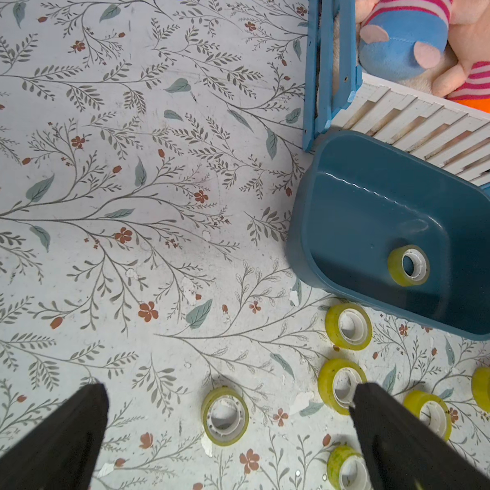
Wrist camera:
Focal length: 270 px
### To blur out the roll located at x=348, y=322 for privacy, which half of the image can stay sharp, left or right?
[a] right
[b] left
b

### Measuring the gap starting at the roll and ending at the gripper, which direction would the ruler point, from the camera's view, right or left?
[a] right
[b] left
b

